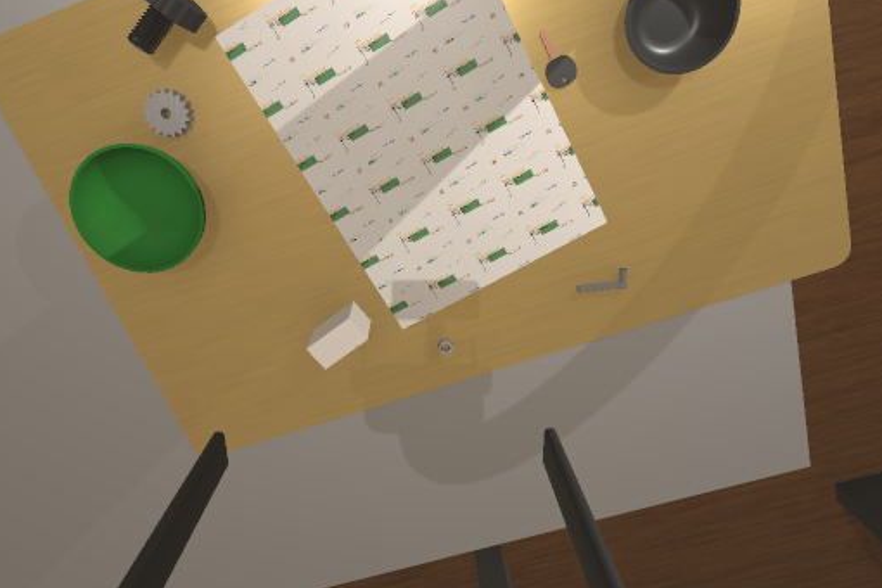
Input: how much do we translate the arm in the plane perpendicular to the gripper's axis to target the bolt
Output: left by 167mm, then up by 157mm
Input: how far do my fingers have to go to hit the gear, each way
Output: left by 197mm, then up by 84mm, then forward by 276mm
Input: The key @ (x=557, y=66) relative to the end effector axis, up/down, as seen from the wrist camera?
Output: up by 124mm
